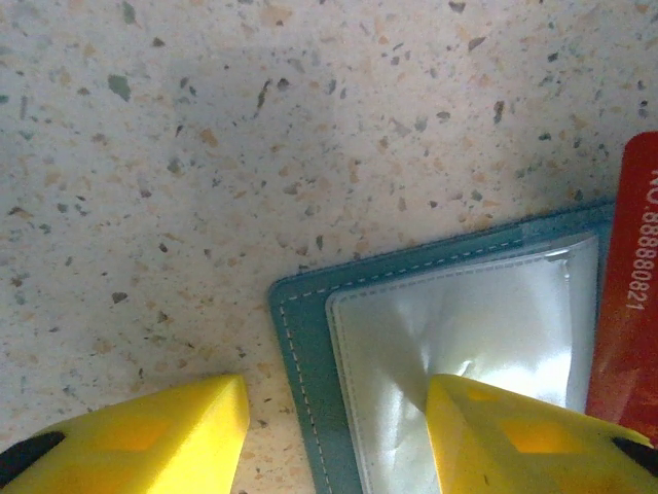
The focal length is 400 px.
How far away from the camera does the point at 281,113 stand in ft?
0.248

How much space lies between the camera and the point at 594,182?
9.2 cm

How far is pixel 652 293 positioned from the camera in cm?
7.9

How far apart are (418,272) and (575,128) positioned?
4.6 centimetres

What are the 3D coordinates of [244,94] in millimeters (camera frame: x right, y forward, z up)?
(-16, 73, 28)

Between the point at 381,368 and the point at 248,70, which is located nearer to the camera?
the point at 248,70

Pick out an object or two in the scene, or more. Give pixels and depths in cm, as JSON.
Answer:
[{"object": "red card", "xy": [629, 298], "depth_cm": 8.3}]

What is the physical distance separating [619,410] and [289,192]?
93 mm

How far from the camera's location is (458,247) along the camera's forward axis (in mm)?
89

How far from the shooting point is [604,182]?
9.2 cm

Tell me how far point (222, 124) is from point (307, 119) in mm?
16

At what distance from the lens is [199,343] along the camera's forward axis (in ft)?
0.283

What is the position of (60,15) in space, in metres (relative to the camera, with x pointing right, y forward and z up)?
(-0.044, 0.065, 0.038)

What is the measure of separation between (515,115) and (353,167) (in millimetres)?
36

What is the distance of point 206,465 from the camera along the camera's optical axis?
0.069m

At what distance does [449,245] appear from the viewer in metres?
0.089

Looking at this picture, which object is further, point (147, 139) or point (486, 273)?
point (486, 273)
